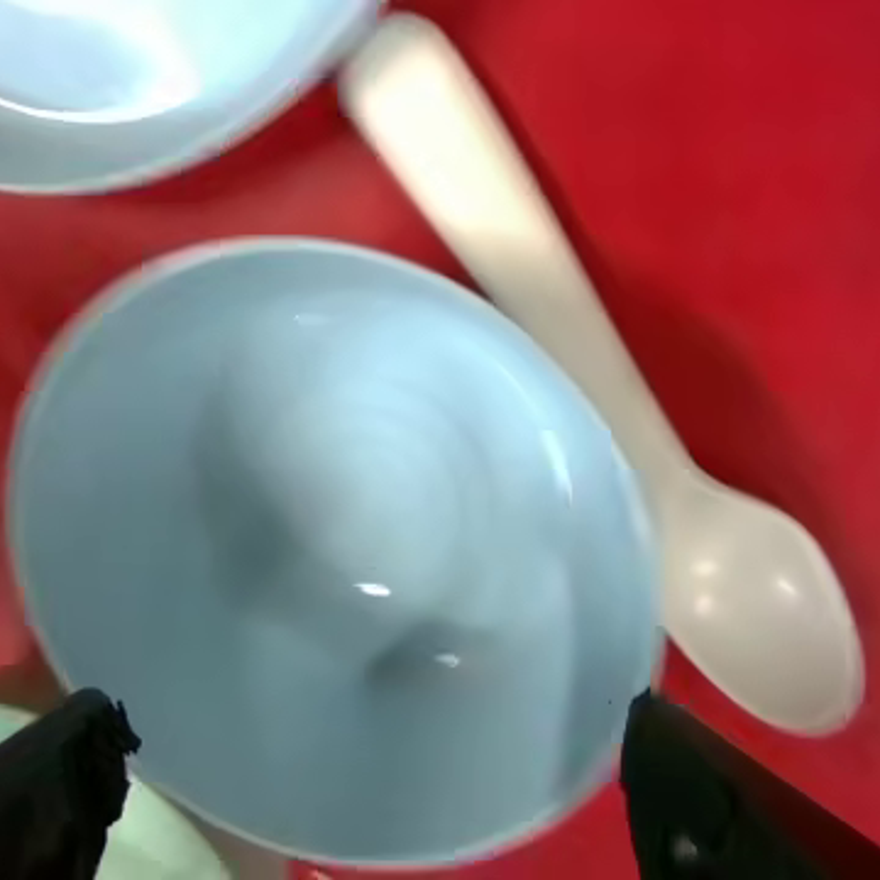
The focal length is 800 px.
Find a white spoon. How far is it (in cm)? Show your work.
Pixel: (759, 622)
Edge pixels: (355, 58), (842, 723)
Apparent size = √((842 − 355)² + (723 − 58)²) = 824 px
Physical size ≈ 16.1 cm
Depth = focal length × physical size ÷ apparent size = 800 × 16.1 ÷ 824 = 15.6 cm
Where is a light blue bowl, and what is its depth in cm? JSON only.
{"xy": [331, 521], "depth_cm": 17.0}
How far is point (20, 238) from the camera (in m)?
0.19
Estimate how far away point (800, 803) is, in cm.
6.6
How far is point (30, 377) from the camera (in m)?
0.20
